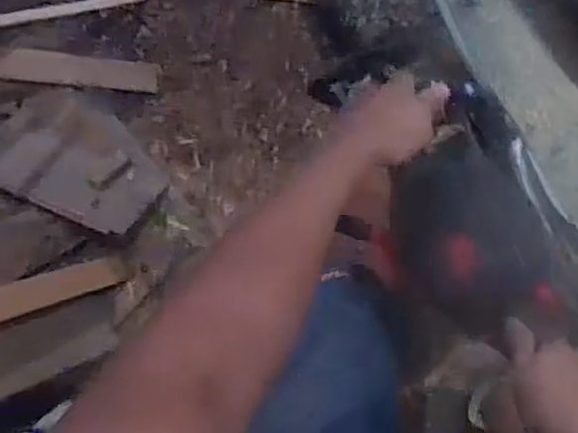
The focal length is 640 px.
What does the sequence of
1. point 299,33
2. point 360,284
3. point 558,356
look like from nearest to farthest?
point 558,356 → point 360,284 → point 299,33

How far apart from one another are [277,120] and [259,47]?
0.143 m

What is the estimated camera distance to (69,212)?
1.229 meters

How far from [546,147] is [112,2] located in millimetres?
845

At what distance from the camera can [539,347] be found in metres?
0.532

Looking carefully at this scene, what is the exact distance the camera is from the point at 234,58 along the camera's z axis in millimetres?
1267

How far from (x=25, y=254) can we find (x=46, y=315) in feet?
0.377

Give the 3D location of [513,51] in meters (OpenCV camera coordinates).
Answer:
(0.402, -0.298, 1.094)

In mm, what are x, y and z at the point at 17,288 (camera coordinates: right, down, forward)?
(-418, 115, 1154)

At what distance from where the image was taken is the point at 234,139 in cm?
126.4

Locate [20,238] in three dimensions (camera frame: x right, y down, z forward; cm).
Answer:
(-43.3, 3.6, 120.8)

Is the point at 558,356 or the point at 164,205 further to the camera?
the point at 164,205

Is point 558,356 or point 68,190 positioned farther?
point 68,190

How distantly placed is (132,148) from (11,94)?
0.703ft

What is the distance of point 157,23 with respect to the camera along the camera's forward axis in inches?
51.21

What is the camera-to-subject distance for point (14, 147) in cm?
124.5

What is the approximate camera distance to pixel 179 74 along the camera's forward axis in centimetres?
129.7

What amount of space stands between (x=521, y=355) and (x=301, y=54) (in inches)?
32.30

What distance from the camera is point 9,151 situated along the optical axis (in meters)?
1.242

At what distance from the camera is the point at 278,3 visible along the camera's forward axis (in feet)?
4.012

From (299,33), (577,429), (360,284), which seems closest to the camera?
(577,429)

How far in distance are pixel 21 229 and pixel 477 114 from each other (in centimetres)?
86.0
